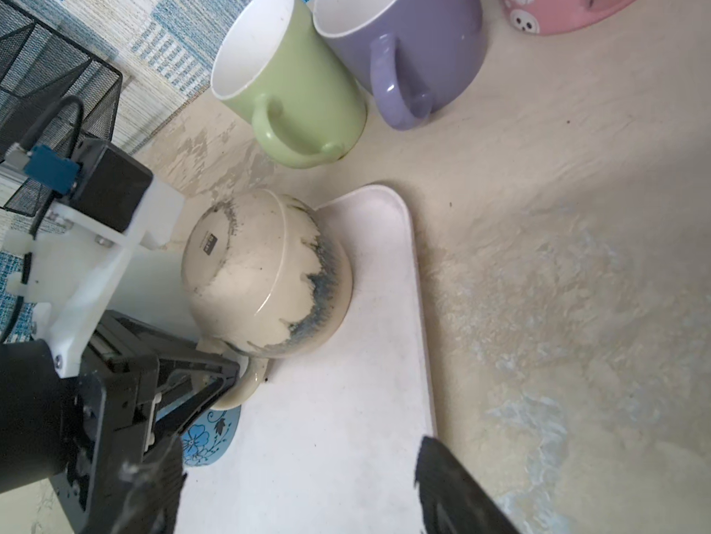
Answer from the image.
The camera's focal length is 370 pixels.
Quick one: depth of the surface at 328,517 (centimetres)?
22.1

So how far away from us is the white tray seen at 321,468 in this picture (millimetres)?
232

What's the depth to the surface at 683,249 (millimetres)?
176

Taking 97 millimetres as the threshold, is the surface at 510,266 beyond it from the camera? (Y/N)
Y

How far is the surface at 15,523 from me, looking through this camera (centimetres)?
45.6

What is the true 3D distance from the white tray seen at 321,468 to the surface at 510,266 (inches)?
6.1

